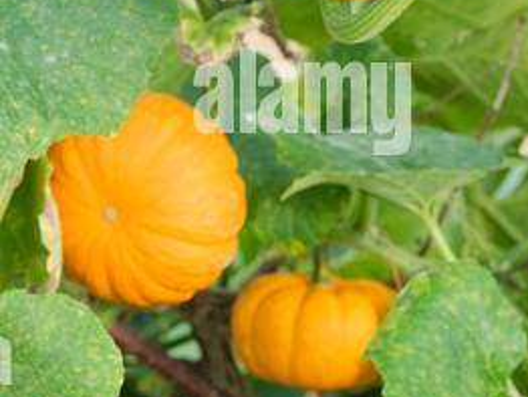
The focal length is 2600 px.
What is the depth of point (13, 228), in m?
1.27
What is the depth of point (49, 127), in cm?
115.6
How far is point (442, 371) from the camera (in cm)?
124.4
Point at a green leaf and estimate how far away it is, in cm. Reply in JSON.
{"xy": [389, 172], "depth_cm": 131.8}
